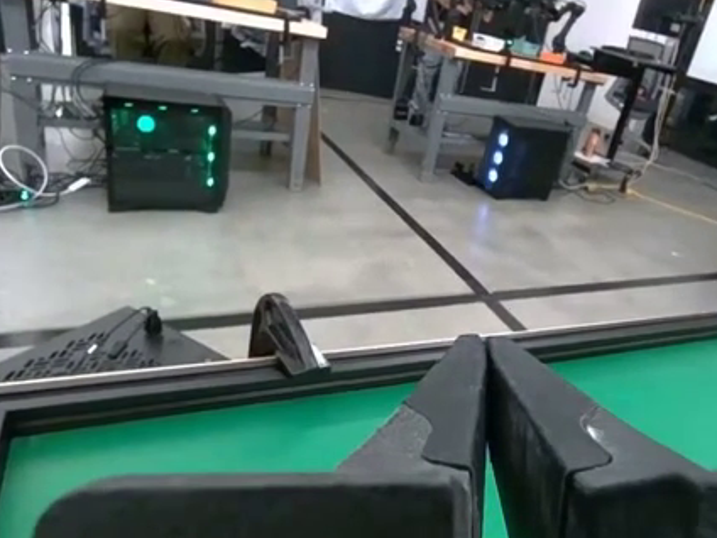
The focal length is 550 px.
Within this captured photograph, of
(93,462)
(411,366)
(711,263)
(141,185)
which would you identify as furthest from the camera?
(711,263)

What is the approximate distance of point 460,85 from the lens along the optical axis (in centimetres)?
323.8

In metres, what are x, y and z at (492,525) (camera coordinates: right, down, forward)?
(0.070, 0.132, 0.274)

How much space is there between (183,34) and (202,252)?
1003mm

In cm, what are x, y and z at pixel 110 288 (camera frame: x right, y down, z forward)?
(-74.1, 5.9, 177.3)

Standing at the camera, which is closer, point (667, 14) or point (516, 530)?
point (516, 530)

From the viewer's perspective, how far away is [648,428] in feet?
1.173

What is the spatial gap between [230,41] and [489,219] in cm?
146.6

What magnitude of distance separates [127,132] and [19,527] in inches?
84.36

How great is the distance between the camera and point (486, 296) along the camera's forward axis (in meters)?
2.016

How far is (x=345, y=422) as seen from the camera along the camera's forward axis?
0.333m

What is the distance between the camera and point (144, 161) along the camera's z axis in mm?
2231

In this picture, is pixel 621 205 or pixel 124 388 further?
pixel 621 205

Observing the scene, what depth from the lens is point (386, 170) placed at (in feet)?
10.673

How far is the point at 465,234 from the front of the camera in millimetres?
2571

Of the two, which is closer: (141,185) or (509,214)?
(141,185)

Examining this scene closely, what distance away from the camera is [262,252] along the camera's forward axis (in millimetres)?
2110

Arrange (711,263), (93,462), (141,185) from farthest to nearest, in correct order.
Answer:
(711,263) → (141,185) → (93,462)

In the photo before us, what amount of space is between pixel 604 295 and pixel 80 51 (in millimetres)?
2320

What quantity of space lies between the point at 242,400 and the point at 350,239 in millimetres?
2004

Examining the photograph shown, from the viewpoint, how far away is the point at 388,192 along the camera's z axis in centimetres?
292.8

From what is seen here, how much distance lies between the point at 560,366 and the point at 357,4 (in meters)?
3.810

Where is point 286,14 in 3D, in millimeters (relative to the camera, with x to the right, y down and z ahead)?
(-267, -978, 2148)
